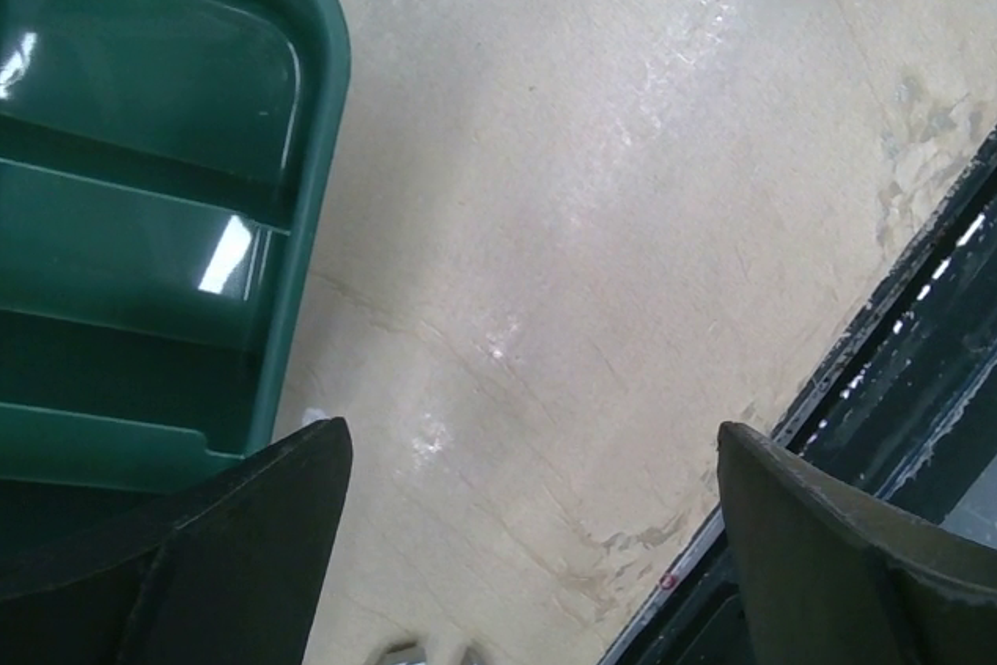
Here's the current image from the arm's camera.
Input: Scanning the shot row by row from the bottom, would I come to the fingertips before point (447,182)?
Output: yes
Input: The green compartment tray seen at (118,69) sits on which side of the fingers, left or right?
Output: left
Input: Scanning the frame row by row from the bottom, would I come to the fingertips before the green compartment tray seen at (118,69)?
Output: yes
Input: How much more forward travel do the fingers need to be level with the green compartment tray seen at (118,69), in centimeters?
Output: 11.2
